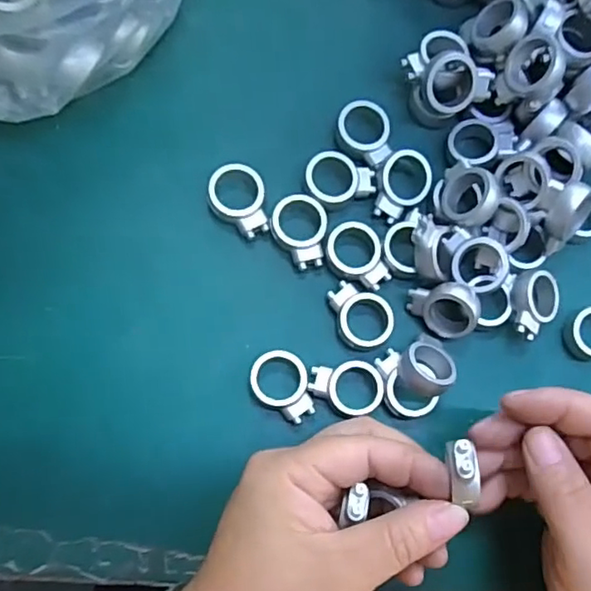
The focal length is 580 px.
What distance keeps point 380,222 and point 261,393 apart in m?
0.103

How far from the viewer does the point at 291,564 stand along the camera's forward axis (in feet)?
0.620

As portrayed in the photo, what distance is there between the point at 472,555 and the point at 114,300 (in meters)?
0.208

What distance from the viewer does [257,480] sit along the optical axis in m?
0.207

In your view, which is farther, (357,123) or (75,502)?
(357,123)

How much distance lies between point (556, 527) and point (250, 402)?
0.458ft

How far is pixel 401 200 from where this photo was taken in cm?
29.1

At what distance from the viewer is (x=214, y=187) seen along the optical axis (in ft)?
0.927

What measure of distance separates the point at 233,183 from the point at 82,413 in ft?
0.412

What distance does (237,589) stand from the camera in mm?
188

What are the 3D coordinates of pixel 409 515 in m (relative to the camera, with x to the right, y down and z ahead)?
(0.042, 0.082, 0.201)

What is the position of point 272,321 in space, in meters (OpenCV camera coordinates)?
(-0.010, 0.016, 0.279)

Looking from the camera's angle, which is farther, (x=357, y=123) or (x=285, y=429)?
(x=357, y=123)

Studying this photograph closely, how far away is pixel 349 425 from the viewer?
0.239 m

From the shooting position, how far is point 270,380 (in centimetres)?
26.4

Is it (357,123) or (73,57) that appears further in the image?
(357,123)

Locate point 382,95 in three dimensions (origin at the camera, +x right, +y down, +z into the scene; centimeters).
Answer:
(4.5, -9.4, 30.6)

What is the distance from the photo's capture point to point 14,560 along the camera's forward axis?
0.243m

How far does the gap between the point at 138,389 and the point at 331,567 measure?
4.95 inches

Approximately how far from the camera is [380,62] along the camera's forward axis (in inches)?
12.21

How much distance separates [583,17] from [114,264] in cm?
25.6
